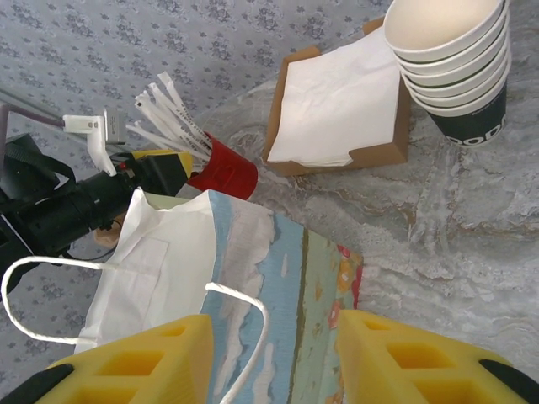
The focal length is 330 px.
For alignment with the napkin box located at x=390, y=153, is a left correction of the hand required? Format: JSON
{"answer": false}

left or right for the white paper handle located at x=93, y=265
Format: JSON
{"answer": "left"}

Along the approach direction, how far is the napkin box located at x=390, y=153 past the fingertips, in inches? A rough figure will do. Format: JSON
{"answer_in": 13}

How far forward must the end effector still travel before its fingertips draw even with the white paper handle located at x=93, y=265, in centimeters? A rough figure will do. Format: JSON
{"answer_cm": 16}

